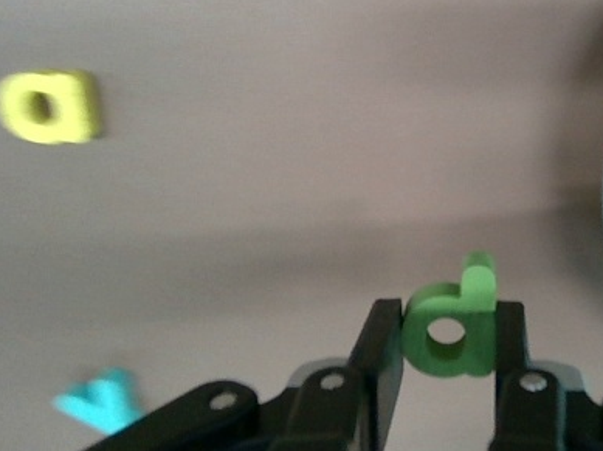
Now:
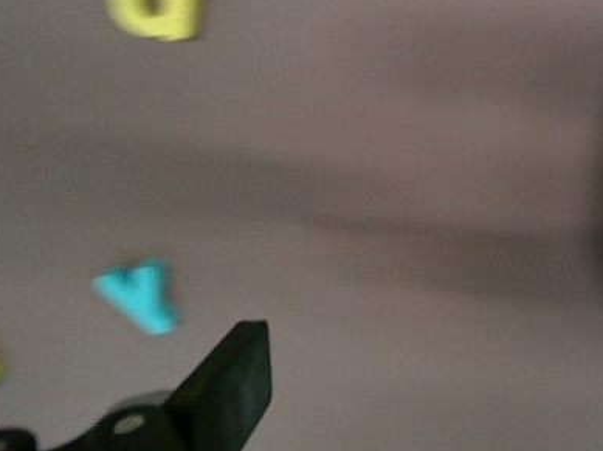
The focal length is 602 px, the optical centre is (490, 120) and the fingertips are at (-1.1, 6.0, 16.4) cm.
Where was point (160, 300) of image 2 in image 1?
[131, 409]
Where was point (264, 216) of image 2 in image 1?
[216, 300]
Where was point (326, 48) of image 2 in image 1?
[238, 115]
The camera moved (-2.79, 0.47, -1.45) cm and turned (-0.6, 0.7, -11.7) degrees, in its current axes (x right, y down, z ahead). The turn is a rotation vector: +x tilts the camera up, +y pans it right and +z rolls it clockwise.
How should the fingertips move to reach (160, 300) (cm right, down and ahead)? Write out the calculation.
Same point in image 1: (131, 409)
Lens distortion: small
Corrected for the turn = (131, 409) rotated by (0.6, -0.7, 11.7) degrees = (72, 324)
Parallax in x = 72 - 160 = -88 px
Pixels from centre = 72 - 490 = -418 px
Depth = (focal length * move right - pixels from centre * move ahead) / parallax = (602 * (-2.79) - (-418) * (-1.45)) / (-88) = (-1679.58 - 606.1) / (-88) = -2285.68 / (-88) = 26.0 cm
Right of the camera: about -14.4 cm
Down from the camera: about 7.9 cm
From the fingertips = (right, down, depth) - fingertips = (-14.4, 7.9, 26.0) - (-1.1, 6.0, 16.4) = (-13.3, 1.9, 9.6) cm
Between the fingers? no
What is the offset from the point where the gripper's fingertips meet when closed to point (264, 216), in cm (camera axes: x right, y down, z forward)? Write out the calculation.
Same point in image 1: (216, 300)
Lens distortion: small
Corrected for the turn = (216, 300) rotated by (0.6, -0.7, 11.7) degrees = (177, 234)
Parallax in x = 177 - 264 = -87 px
Pixels from centre = 177 - 490 = -313 px
Depth = (focal length * move right - pixels from centre * move ahead) / parallax = (602 * (-2.79) - (-313) * (-1.45)) / (-87) = (-1679.58 - 453.85) / (-87) = -2133.43 / (-87) = 24.5 cm
Right of the camera = (x - centre x) * depth / focal length = (264 - 490) * 24.5 / 602 = -9.2 cm
Down from the camera = (y - centre y) * depth / focal length = (216 - 120) * 24.5 / 602 = 3.9 cm
From the fingertips = (right, down, depth) - fingertips = (-9.2, 3.9, 24.5) - (-1.1, 6.0, 16.4) = (-8.1, -2.1, 8.1) cm
Between the fingers? no
